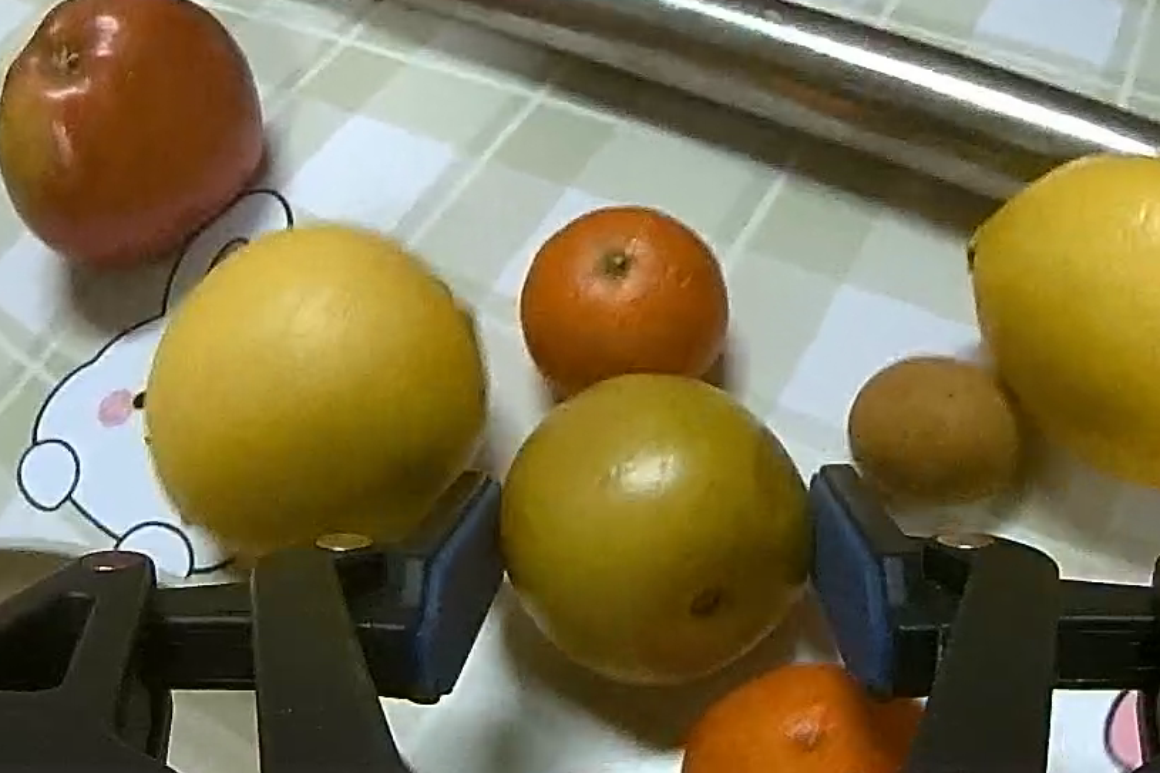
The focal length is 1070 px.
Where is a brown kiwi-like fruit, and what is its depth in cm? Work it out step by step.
Pixel: (932, 430)
Edges: (846, 439), (1018, 421)
Apparent size = sqrt((1018 - 846)^2 + (439 - 421)^2) = 173 px
Real size ≈ 2.9 cm
Distance from the camera = focal length * real size / apparent size = 1070 * 2.9 / 173 = 17.9 cm
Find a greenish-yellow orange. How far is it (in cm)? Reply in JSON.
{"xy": [655, 524], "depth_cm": 12.4}
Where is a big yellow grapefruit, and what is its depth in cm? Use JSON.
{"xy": [312, 383], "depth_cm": 15.2}
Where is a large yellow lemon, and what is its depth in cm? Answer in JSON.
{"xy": [1152, 319], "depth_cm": 14.5}
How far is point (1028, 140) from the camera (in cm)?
19.7
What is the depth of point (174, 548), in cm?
18.4
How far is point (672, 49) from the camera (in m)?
0.234
